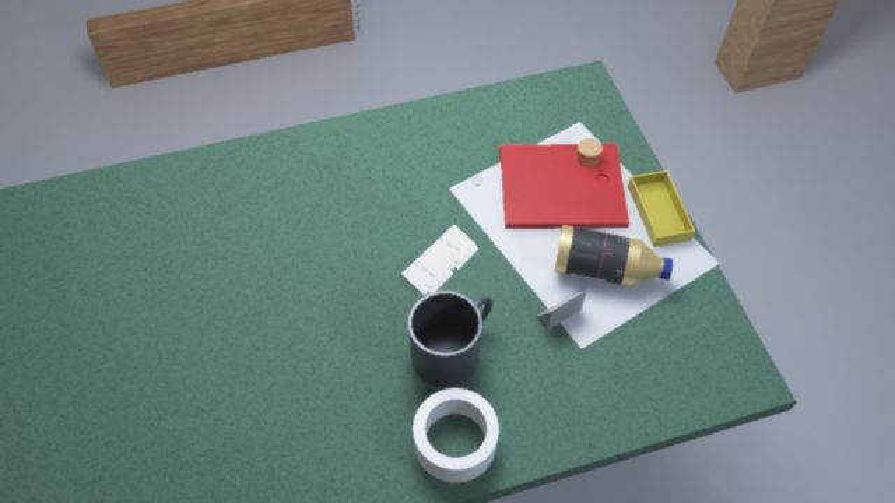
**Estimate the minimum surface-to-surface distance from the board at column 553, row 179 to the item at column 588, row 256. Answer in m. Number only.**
0.03

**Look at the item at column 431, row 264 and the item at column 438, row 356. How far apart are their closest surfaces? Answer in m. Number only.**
0.05

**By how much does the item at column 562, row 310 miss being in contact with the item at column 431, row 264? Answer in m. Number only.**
0.13

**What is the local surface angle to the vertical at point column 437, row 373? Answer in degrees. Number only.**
0

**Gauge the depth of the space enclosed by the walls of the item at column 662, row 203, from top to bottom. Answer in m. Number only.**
0.02

